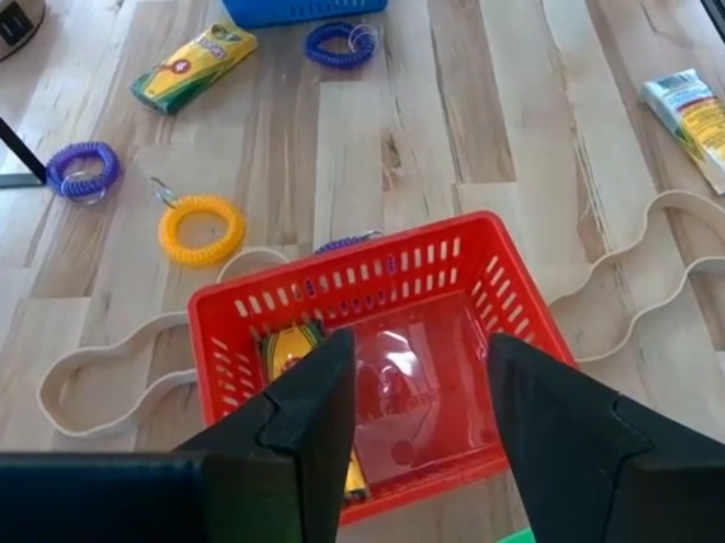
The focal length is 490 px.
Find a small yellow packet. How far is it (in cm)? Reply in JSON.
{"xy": [166, 88], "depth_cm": 35.1}
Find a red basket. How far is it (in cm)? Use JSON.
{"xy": [435, 284], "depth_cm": 27.1}
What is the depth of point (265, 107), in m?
0.36
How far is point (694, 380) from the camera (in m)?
0.25
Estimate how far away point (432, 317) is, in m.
0.27
